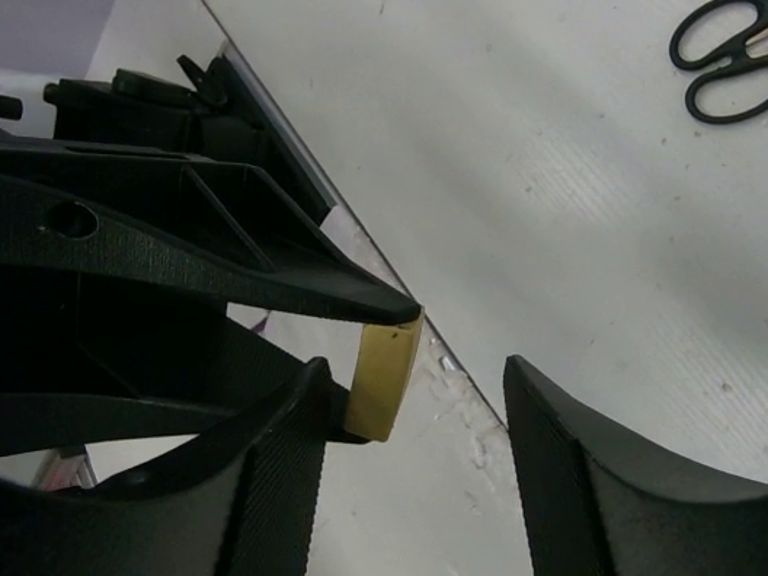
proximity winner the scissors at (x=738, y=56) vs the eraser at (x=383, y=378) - the eraser
